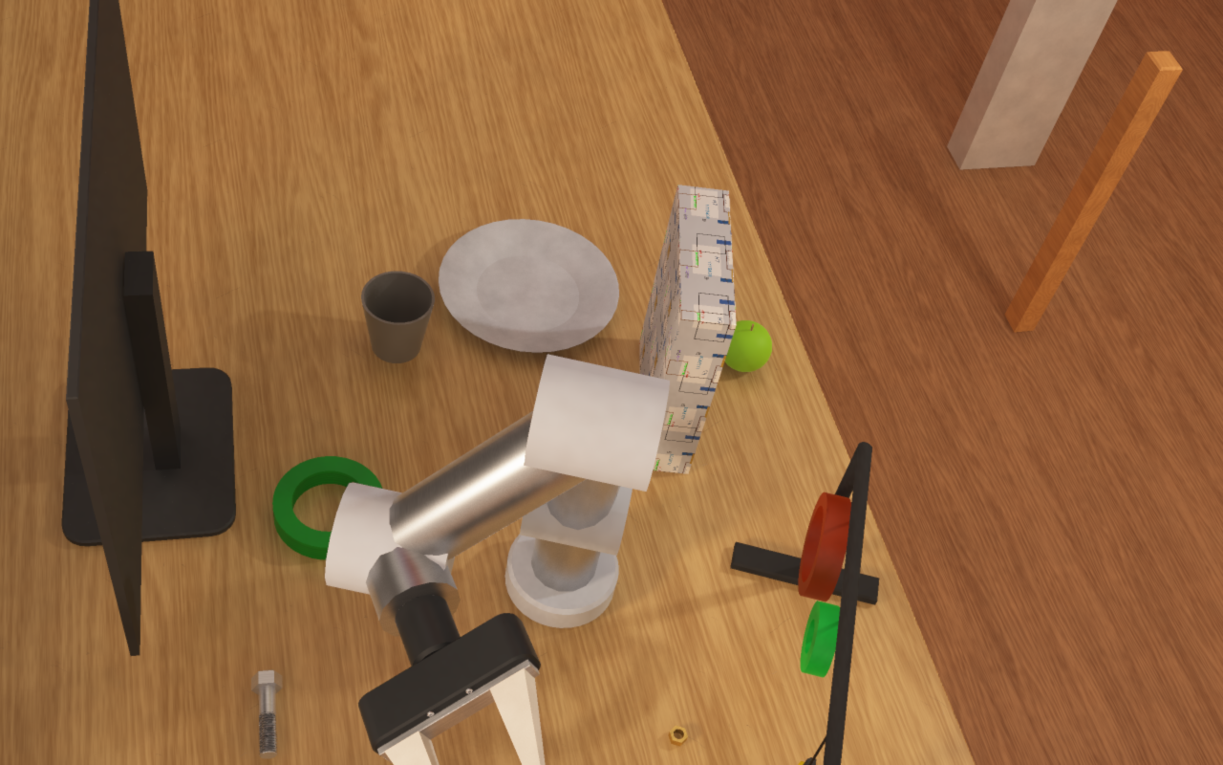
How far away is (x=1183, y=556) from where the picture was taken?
8.032 ft

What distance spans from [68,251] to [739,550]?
2.821ft

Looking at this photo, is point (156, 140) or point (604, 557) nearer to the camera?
point (604, 557)

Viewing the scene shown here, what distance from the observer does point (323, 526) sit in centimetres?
145.4

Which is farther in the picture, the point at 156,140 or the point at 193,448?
the point at 156,140

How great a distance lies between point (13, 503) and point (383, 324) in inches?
16.58

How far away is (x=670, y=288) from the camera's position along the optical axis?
4.796 feet

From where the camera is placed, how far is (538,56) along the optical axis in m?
1.999

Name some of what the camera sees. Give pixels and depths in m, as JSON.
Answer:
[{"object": "plate", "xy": [528, 285], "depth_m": 1.708}]

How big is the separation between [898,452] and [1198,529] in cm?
55.2

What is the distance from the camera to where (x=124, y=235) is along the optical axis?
4.277 feet

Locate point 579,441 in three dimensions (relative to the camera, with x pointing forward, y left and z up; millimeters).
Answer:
(1023, 24, -43)

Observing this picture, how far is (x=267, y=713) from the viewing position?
129.6 cm

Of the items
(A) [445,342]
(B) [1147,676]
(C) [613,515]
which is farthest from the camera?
(B) [1147,676]

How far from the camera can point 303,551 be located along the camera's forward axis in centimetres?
142.3

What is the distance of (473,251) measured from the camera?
1718 millimetres

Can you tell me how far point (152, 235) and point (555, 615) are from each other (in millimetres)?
703

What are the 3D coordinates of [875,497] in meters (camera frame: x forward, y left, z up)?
(2.431, -0.462, -0.201)
